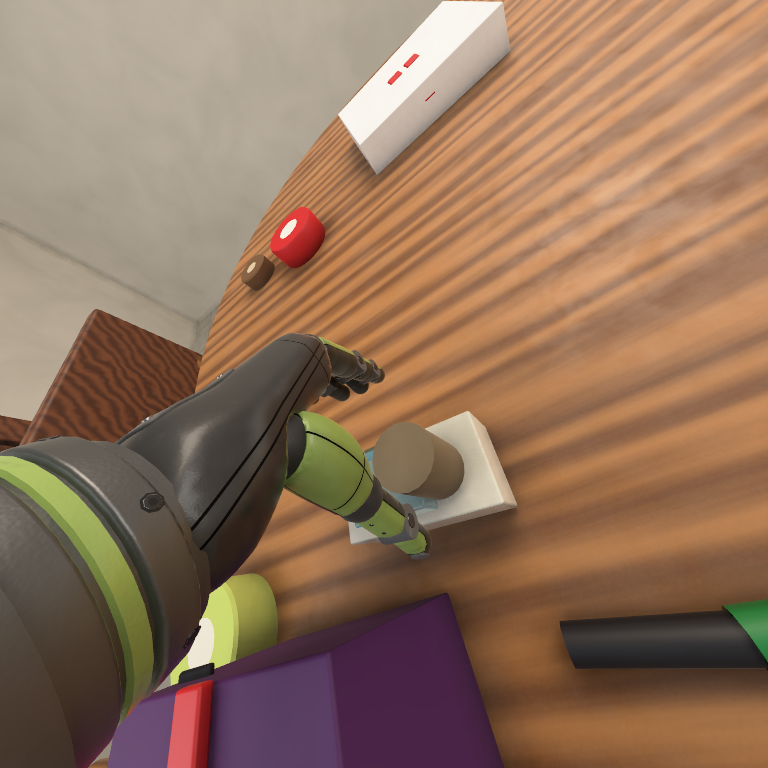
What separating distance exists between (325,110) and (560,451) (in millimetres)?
2865

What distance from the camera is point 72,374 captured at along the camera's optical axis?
60.7 centimetres

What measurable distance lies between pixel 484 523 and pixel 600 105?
478mm

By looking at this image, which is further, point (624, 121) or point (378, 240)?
point (378, 240)

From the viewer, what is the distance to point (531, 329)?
0.270m

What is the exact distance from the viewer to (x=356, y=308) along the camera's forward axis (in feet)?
1.420

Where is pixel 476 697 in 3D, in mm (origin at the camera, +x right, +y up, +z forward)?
(61, -206, 186)

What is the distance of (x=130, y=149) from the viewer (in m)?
1.997

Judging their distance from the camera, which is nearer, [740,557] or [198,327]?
[740,557]

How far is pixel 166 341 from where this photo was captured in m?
0.836

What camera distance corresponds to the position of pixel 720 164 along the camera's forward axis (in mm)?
236

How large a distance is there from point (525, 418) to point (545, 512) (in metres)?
0.074

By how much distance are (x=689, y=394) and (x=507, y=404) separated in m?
0.116

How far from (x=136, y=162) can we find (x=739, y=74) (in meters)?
3.090

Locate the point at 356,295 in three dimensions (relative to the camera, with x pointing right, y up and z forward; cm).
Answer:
(-4.3, 14.0, 44.6)

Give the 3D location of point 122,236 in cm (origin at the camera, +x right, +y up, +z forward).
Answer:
(-220.7, 124.5, 238.0)

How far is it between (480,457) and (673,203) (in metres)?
0.280

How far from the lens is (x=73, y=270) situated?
2.381m

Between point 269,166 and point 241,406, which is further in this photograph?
point 269,166

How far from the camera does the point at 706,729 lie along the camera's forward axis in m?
0.142

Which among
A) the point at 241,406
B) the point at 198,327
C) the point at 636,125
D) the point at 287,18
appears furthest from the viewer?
the point at 198,327

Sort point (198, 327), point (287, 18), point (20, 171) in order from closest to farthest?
point (287, 18) < point (20, 171) < point (198, 327)

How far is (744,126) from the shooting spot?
0.777 ft
